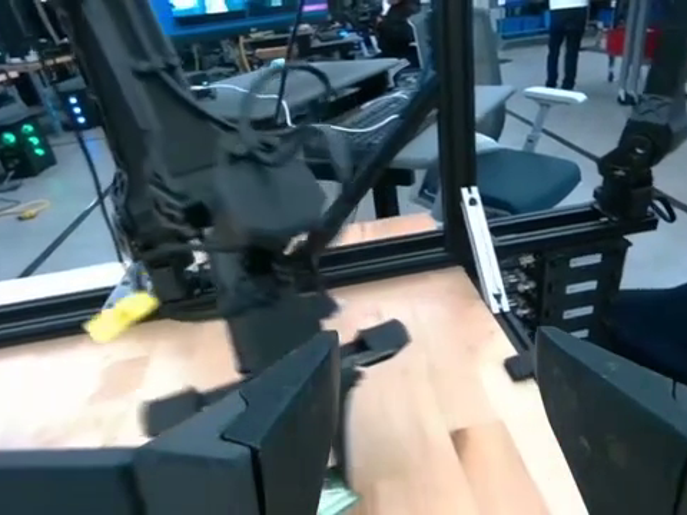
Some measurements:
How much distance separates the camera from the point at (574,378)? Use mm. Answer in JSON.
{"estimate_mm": 82}
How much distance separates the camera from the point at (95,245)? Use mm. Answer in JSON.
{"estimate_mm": 2820}
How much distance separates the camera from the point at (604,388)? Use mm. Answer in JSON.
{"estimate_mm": 72}
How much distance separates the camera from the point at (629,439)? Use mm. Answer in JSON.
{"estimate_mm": 66}
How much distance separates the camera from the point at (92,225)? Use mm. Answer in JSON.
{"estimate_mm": 3083}
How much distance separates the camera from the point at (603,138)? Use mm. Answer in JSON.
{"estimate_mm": 3132}
